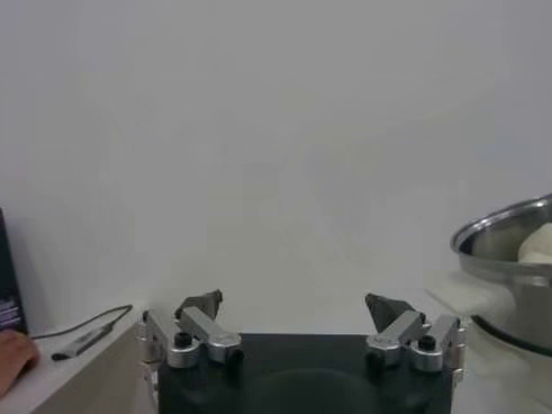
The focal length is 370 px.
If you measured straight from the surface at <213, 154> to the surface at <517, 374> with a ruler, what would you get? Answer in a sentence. The vector from the surface at <213, 154> to the surface at <517, 374> has a length of 54.9 centimetres.
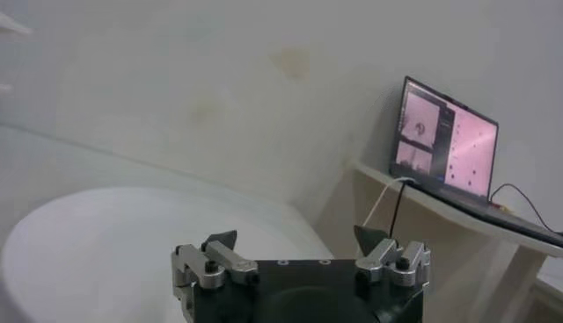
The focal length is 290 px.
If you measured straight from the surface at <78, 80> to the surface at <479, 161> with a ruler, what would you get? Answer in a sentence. The vector from the surface at <78, 80> to the surface at <479, 161> has a length of 98.6 centimetres.
